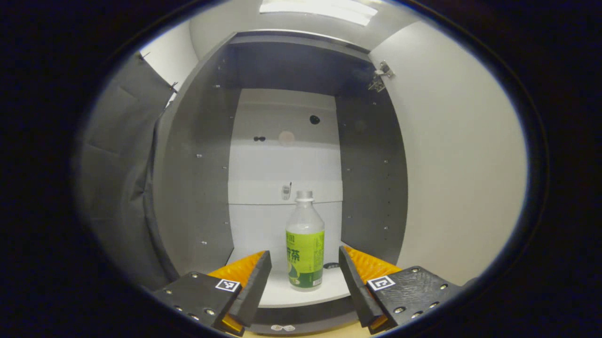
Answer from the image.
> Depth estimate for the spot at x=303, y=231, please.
20.8cm
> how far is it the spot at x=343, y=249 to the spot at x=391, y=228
19.8cm
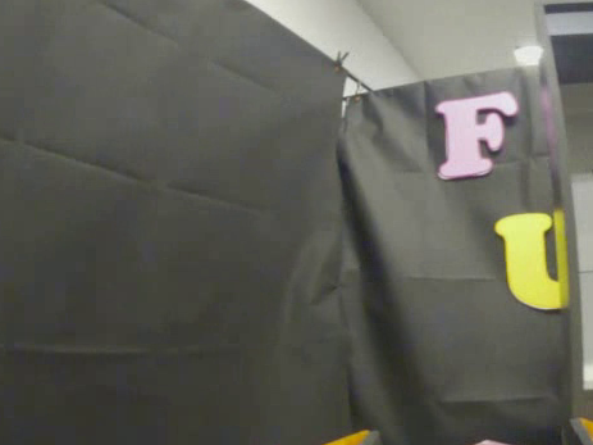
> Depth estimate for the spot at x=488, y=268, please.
109.3cm
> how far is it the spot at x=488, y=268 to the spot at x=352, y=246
46.1cm
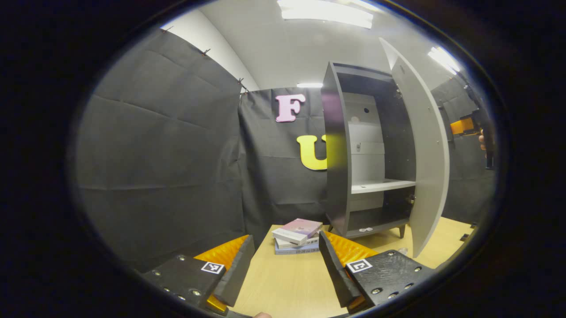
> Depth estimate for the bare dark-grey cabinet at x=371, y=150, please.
76.0cm
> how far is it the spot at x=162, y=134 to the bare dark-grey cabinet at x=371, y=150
119.3cm
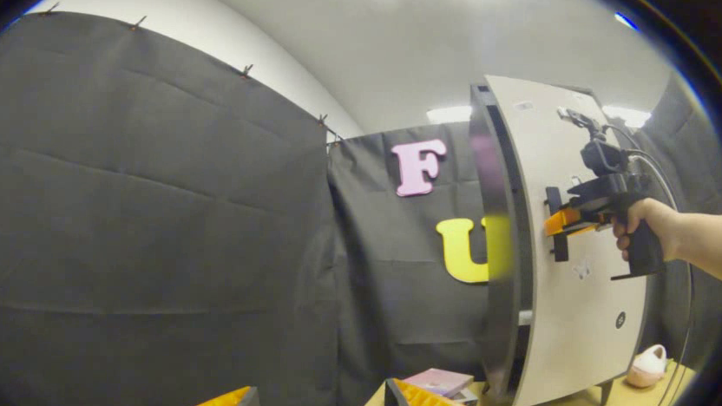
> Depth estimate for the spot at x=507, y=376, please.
44.8cm
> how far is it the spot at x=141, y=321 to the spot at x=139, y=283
11.5cm
